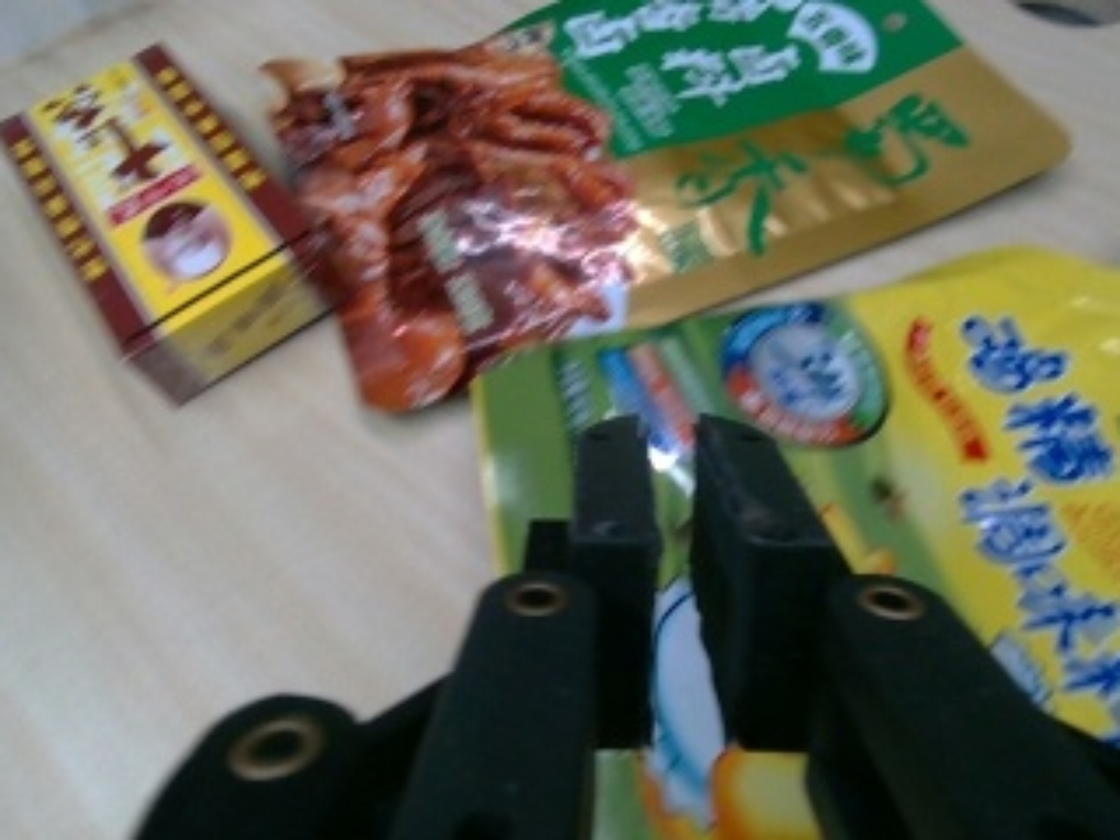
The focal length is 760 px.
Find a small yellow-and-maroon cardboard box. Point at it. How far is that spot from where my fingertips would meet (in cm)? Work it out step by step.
Where the fingertips would meet: at (650, 464), depth ~ 11.2 cm
Small yellow-and-maroon cardboard box: at (187, 236), depth ~ 20.5 cm
Ahead = object depth - fingertip depth = 20.5 - 11.2 = 9.3 cm
Right of the fingertips ~ -11.8 cm
Down from the fingertips ~ -5.6 cm
Distance = sqrt(ahead**2 + right**2 + down**2) = sqrt(9.3**2 + (-11.8)**2 + (-5.6)**2) = 16.0 cm
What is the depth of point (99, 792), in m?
0.156
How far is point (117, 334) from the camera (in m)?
0.190
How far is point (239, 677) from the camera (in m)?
0.167
